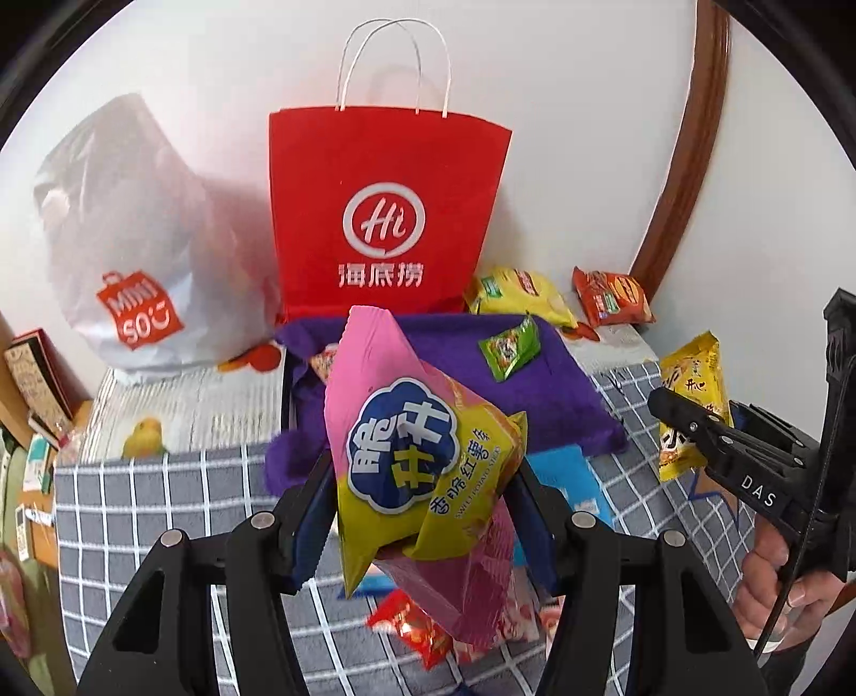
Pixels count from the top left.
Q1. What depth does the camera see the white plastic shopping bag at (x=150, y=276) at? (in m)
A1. Its depth is about 0.216 metres.

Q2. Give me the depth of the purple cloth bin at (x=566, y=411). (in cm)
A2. Roughly 35.4 centimetres.

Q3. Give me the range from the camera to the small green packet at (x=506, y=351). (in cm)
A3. Its depth is about 38.7 centimetres.

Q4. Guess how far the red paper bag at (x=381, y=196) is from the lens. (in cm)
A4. 28.6 centimetres.

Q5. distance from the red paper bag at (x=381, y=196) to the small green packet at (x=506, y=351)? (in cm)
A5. My estimate is 22.7 centimetres.

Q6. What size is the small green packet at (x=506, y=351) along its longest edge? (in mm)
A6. 73 millimetres.

